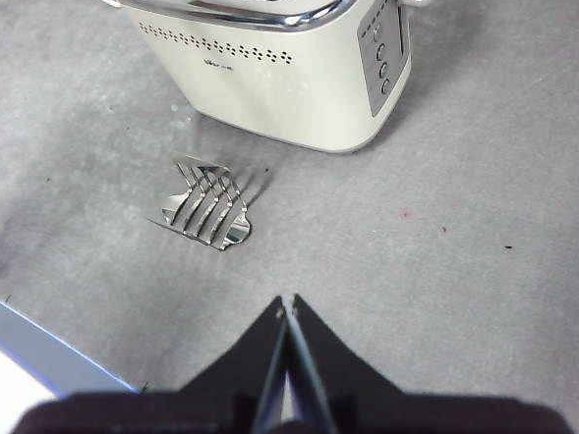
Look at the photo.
Prompt: How far away does the spot at pixel [165, 312] sit from the point where this was shot? Use cm.
Response: 44.9 cm

Prompt: is the rack further away than 80 cm from cam
Reply YES or NO.
Response: NO

Prompt: Depth comparison between the spot at pixel [524, 282] and the spot at pixel [23, 365]: which is farther?
Response: The spot at pixel [23, 365]

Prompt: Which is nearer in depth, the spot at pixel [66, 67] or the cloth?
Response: This photo doesn't show any cloth.

